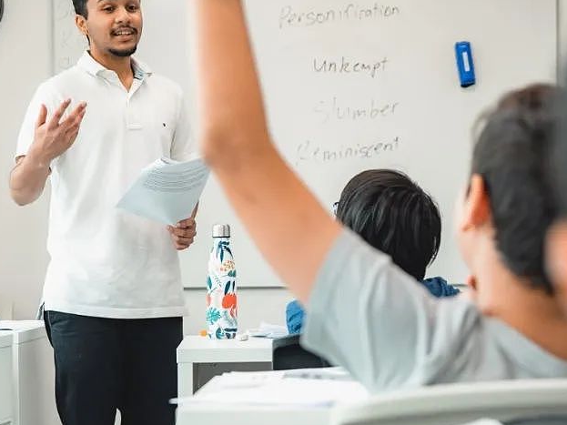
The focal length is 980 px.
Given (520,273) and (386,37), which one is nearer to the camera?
(520,273)

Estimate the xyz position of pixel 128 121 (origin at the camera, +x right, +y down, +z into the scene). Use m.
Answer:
(-0.47, -0.27, 2.96)

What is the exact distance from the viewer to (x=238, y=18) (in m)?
0.91

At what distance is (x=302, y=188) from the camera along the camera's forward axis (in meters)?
0.92

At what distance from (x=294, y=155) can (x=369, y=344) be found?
3.38m

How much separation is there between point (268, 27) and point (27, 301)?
161 cm

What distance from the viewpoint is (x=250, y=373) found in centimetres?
170

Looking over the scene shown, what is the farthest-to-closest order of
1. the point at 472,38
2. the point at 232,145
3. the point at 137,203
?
the point at 472,38 > the point at 137,203 > the point at 232,145

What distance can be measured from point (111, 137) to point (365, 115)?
1.62 meters

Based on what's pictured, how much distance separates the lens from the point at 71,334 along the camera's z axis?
281 cm

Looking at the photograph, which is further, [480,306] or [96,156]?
[96,156]

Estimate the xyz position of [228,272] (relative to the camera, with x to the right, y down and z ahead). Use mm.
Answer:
(-154, 170, 2775)

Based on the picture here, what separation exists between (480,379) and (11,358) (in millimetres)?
2472

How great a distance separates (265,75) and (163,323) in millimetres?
1739

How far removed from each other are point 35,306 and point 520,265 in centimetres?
367

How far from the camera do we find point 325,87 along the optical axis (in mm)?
4302

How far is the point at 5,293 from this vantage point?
14.3ft

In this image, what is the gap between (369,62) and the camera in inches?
169

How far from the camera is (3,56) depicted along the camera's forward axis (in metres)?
4.37

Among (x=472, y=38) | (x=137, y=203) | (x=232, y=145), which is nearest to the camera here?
(x=232, y=145)

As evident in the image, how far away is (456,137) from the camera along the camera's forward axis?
4281 mm

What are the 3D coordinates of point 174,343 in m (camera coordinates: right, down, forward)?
(-0.33, 0.39, 2.92)

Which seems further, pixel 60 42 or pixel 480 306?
pixel 60 42
